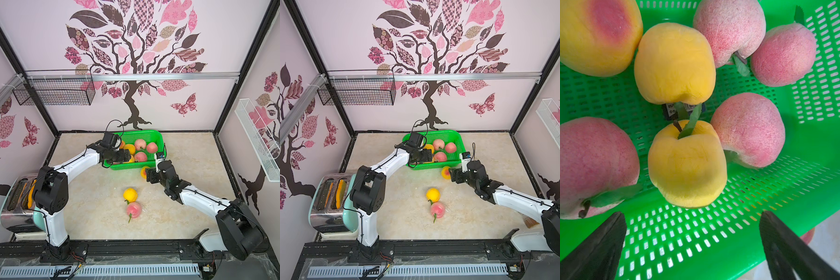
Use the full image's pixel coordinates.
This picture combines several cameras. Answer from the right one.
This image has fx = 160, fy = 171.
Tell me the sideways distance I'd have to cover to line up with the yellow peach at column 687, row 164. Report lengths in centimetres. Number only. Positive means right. -0.3
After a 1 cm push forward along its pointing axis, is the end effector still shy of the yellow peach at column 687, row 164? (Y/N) Y
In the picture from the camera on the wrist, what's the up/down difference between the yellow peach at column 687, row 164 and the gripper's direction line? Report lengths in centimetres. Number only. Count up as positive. +1.7
